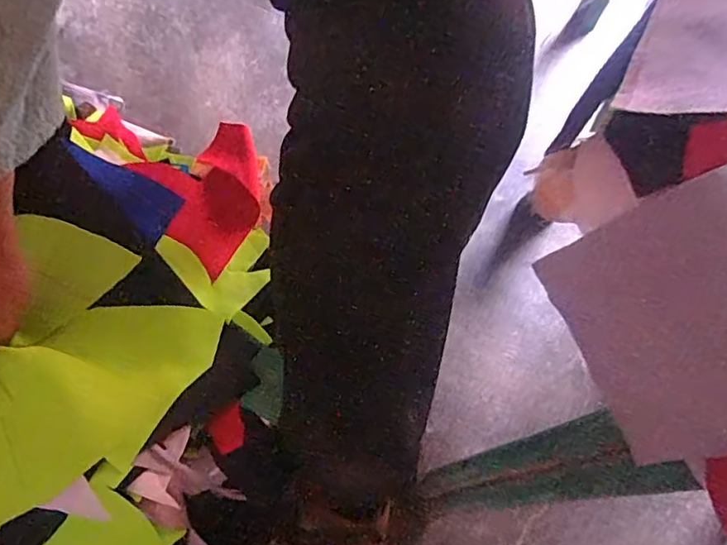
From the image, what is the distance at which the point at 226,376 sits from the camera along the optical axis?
0.51 m

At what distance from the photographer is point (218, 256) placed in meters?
0.55

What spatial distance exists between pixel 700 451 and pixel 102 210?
47.8cm

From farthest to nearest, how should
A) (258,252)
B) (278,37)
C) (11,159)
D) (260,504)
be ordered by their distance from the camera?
(278,37), (258,252), (260,504), (11,159)

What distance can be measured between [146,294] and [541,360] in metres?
0.42

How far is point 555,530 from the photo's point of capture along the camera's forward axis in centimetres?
56.3

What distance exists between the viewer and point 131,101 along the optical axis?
2.251 ft

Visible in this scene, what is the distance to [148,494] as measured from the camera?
445mm

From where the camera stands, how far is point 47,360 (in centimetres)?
46.6

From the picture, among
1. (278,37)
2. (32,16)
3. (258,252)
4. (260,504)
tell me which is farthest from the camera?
(278,37)

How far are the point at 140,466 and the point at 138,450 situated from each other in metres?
0.01

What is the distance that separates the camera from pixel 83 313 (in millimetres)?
492

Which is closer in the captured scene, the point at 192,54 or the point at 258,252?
the point at 258,252

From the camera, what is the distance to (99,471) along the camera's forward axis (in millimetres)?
436

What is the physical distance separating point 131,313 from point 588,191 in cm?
40.7

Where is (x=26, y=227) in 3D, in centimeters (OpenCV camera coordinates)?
(-28.8, -3.7, 46.7)

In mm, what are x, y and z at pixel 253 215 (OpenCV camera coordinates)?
(-113, -54, 575)

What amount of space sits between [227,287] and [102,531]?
242 mm

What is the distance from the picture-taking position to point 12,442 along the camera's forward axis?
1.449ft

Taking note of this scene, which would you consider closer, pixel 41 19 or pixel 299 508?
pixel 41 19

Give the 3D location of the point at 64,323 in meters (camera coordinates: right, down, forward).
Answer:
(-0.269, 0.046, 0.483)

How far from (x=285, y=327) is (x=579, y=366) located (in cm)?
32.5

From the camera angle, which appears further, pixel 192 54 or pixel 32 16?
pixel 192 54
